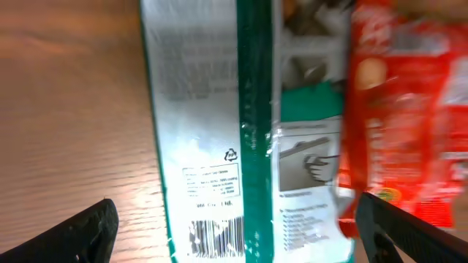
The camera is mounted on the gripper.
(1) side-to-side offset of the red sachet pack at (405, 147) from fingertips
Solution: right by 11.8 centimetres
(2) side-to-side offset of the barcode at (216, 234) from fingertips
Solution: left by 1.0 centimetres
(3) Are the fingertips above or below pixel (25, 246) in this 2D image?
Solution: above
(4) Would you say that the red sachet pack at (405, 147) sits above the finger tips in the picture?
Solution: yes
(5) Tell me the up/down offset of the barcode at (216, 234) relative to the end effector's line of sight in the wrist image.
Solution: down by 5.8 centimetres
